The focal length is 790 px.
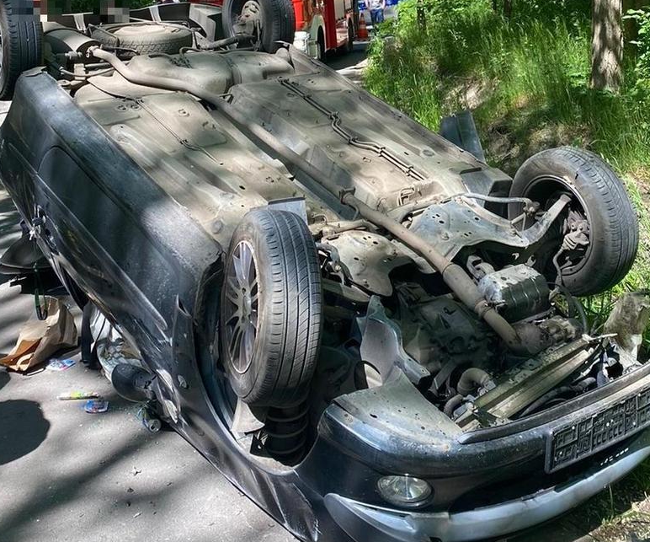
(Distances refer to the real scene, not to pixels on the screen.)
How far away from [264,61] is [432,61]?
4.79 meters

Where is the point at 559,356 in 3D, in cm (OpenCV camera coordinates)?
(91, 33, 307)

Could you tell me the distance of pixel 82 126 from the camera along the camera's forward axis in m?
4.10

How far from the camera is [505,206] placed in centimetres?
407

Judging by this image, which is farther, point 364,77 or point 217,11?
point 364,77

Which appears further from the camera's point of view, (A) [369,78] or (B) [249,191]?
(A) [369,78]

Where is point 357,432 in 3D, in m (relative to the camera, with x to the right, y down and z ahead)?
(0.11, 0.52, 2.56)

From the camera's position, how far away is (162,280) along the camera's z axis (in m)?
3.42

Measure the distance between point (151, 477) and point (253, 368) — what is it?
1.13 meters

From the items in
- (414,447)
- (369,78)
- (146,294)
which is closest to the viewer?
(414,447)

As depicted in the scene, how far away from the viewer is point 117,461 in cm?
372

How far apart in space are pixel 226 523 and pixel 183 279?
102 cm

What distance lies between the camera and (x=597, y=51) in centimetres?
659

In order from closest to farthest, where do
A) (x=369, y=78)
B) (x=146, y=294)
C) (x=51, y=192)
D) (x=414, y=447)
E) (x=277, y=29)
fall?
(x=414, y=447)
(x=146, y=294)
(x=51, y=192)
(x=277, y=29)
(x=369, y=78)

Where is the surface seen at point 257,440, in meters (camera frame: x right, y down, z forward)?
(-0.27, 0.67, 3.11)

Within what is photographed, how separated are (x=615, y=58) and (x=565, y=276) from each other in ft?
11.6

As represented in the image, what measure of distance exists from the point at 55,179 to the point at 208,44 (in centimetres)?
187

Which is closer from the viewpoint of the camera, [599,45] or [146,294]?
[146,294]

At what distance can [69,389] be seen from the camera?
4.39 metres

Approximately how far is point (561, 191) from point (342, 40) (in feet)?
48.3

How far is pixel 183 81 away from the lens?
4732 mm

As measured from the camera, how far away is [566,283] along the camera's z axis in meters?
3.73

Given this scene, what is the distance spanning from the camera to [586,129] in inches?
258
